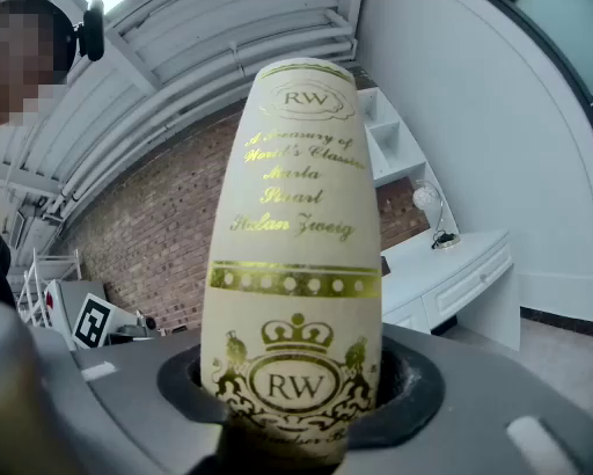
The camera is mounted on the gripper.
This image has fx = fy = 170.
What is the depth value of the spot at 219,194?
Answer: ~1.31 metres
farther from camera: the spot at 154,246 than the spot at 447,210?
Answer: Yes
What's the depth of the spot at 424,103 in this frame?
Answer: ~0.92 metres
What's the camera-distance offset of the spot at 365,70 beyond the spot at 286,280?
Answer: ~1.25 metres
